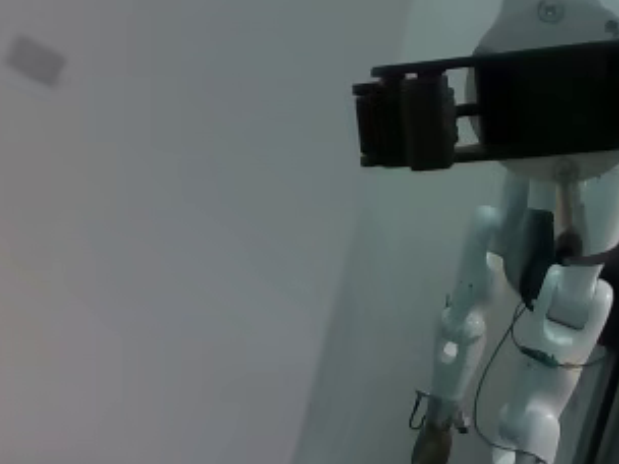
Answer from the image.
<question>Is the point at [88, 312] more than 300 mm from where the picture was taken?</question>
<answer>Yes</answer>
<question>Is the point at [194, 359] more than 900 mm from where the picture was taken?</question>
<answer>No</answer>
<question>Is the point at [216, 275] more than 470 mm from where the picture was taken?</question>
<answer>Yes</answer>
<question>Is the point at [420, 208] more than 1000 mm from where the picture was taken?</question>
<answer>Yes</answer>
